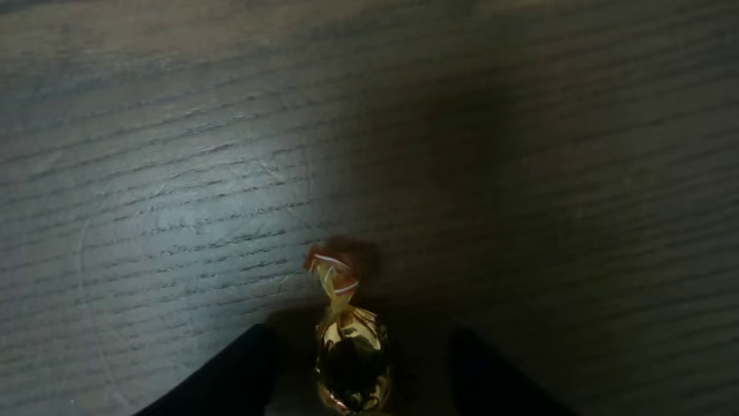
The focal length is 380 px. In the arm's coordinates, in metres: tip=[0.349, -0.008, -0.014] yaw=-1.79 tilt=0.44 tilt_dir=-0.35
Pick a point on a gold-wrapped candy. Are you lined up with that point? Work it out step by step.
Gold-wrapped candy: pixel (352, 362)
Spot straight below the gripper: (368, 327)
Offset right in the image ≈ -0.003 m
Offset up in the image ≈ -0.004 m
Image right, in the arm's axes = (cos(yaw), sin(yaw)) = (cos(-1.79), sin(-1.79)) = (-0.217, -0.976)
Image up, in the arm's axes = (-sin(yaw), cos(yaw)) = (0.976, -0.217)
Move = offset right × image right + offset up × image up = -0.003 × (-0.217, -0.976) + (-0.004) × (0.976, -0.217) = (-0.003, 0.004) m
Goal = tip + move = (0.349, -0.008) + (-0.003, 0.004) = (0.346, -0.004) m
Distance to move = √((-0.003)² + 0.004²) = 0.005 m
Lined up (within 0.02 m)? 0.005 < 0.02, so yes
